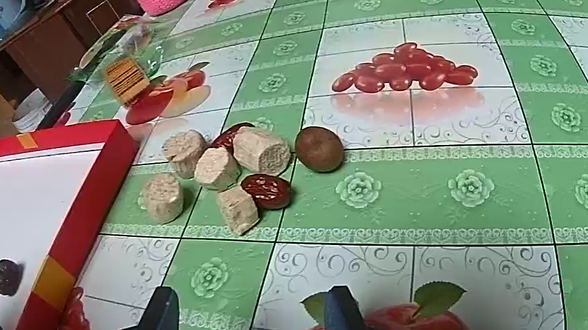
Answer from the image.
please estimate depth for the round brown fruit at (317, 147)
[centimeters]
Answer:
~19.2 cm
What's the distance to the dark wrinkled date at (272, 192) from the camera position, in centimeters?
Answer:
~19.2 cm
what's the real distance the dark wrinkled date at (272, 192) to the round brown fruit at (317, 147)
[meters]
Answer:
~0.032 m
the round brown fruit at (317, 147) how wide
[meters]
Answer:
~0.025 m
